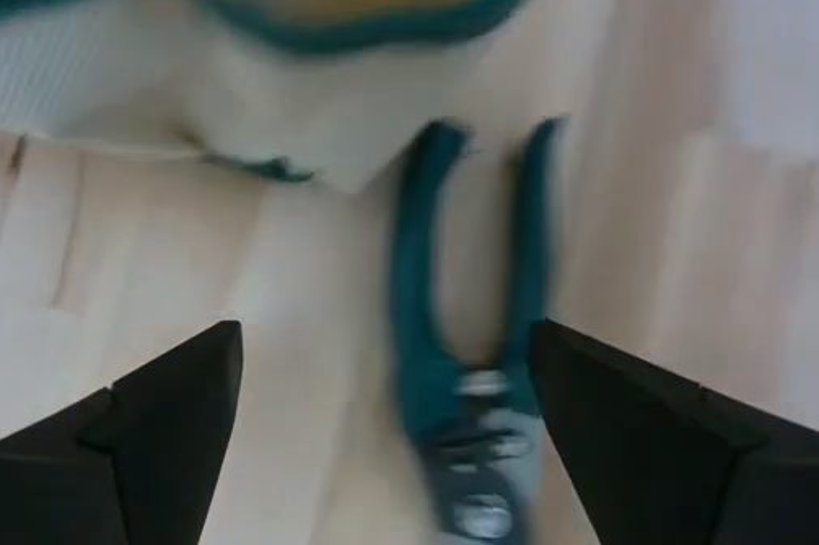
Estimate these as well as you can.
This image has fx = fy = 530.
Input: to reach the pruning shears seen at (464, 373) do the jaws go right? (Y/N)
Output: Y.
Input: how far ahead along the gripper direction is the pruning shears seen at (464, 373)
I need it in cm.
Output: 4.9 cm.
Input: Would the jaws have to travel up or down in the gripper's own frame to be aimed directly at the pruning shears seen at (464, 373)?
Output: Down.
